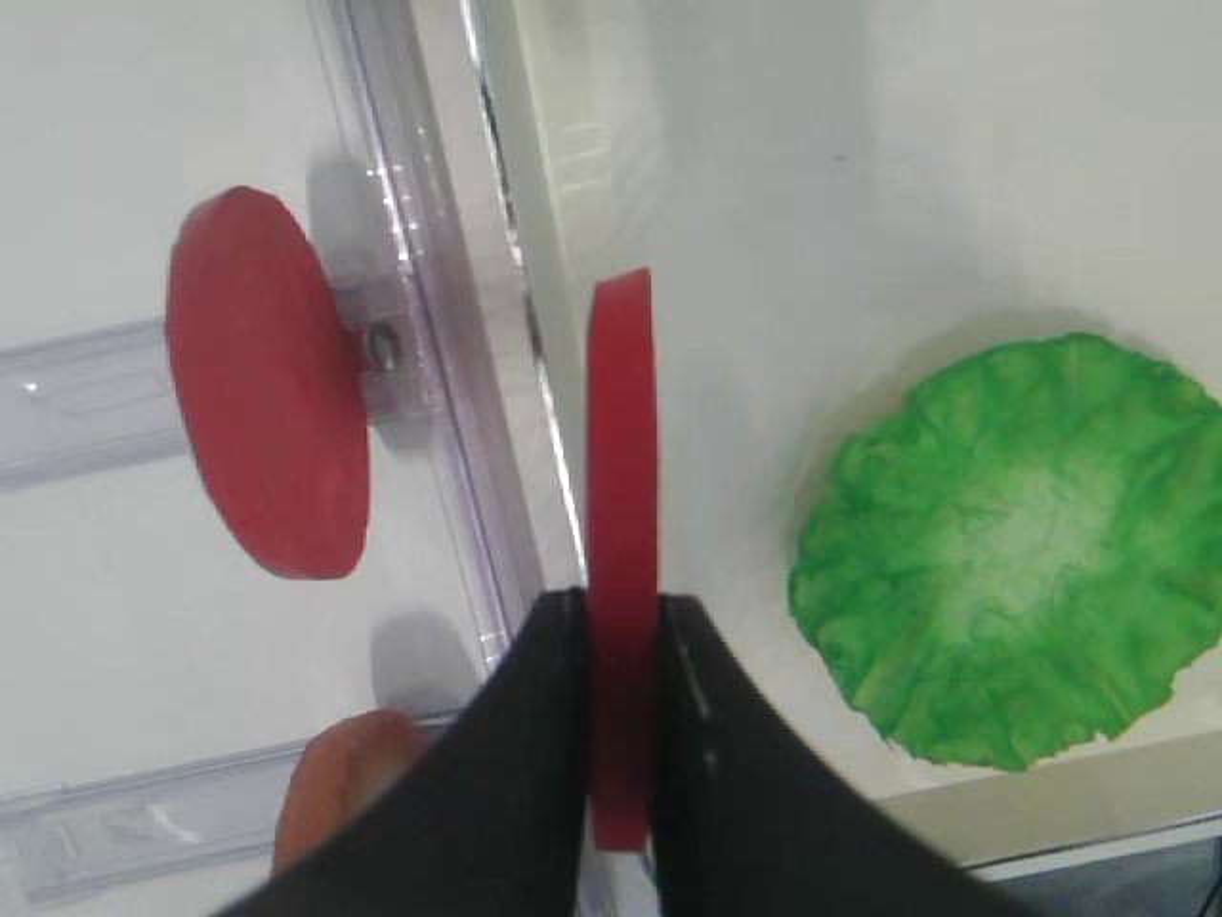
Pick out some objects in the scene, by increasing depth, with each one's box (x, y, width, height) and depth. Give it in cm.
1. white tray: [481, 0, 741, 862], 23.1 cm
2. green cabbage: [789, 334, 433, 436], 24.5 cm

